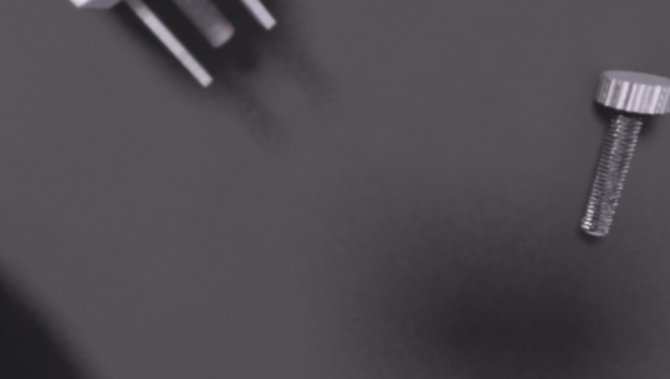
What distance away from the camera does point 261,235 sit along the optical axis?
0.132m

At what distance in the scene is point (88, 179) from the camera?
0.115m

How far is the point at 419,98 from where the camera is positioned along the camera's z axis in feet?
0.430

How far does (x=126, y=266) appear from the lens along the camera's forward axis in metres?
0.124

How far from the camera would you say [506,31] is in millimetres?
132

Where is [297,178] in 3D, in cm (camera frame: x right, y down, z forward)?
(-0.8, -0.2, 12.9)

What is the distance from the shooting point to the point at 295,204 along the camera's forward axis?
0.131 meters

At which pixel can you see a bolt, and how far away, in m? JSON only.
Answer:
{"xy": [624, 131], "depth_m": 0.141}

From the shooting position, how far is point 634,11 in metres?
0.140

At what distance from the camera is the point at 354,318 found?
0.149m
